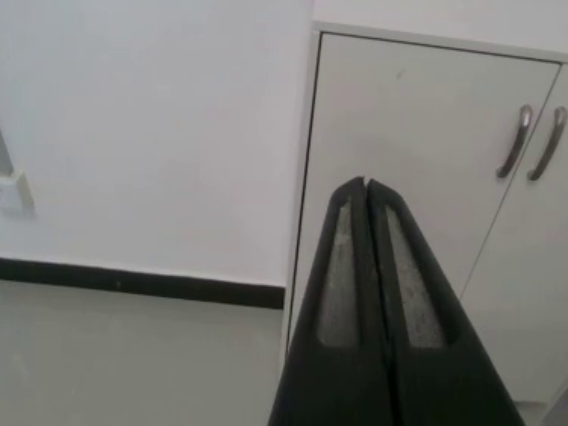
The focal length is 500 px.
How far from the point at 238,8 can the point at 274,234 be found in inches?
16.05

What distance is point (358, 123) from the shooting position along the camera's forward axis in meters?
0.479

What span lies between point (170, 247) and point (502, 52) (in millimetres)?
720

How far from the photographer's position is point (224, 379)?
3.064 ft

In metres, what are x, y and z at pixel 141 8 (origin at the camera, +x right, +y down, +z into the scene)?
(-0.193, -0.280, 0.698)

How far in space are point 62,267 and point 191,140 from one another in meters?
0.425

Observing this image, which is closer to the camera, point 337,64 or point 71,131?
point 337,64

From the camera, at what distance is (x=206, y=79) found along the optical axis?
2.470 feet

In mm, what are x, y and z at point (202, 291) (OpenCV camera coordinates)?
(-167, 162, 1039)

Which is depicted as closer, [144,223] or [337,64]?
[337,64]

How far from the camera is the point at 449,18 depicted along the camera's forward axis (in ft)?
1.512

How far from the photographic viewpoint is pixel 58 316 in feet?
3.340

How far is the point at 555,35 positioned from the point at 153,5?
0.510 m

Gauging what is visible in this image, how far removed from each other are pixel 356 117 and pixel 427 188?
12.0 centimetres

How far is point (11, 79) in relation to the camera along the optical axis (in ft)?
2.577

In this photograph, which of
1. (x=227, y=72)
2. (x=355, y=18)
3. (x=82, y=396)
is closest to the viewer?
(x=355, y=18)

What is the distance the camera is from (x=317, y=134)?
487mm

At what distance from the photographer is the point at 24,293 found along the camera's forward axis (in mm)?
1055

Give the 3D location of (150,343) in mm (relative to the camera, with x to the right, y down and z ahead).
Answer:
(-256, 252, 980)

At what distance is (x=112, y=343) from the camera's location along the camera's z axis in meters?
0.977

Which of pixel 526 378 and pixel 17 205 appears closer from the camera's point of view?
pixel 526 378

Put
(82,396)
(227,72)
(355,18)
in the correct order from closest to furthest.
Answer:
(355,18) → (227,72) → (82,396)

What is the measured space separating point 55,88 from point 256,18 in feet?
1.095
